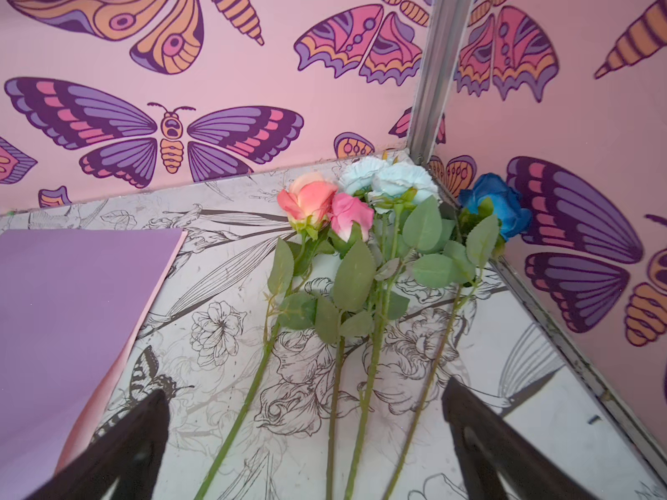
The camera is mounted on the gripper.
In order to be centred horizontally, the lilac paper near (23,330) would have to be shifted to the right.
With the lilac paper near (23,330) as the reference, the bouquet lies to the right in the picture.
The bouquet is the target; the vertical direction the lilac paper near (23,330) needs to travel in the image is up.
